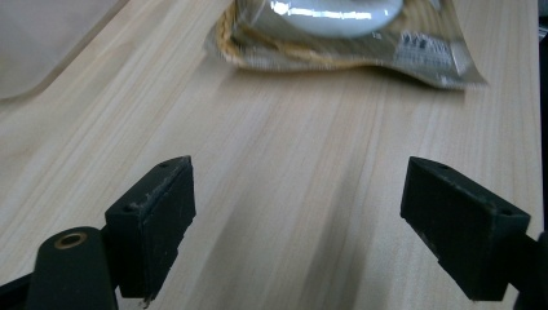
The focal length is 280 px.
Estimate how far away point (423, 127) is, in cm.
14.9
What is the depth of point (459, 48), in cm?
15.9
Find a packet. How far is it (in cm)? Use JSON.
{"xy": [349, 39], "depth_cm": 14.9}
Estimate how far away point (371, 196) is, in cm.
13.1
